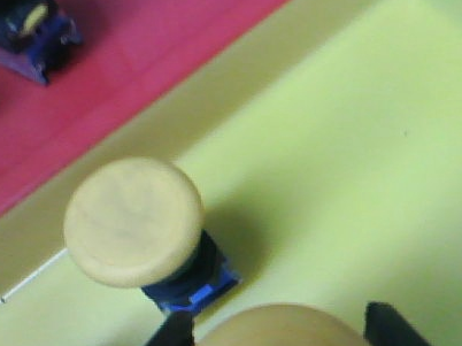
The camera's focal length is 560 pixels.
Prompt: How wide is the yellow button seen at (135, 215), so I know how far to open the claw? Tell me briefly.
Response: Something like 0.037 m.

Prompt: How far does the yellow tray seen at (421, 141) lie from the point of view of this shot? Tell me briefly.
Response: It's 0.237 m away.

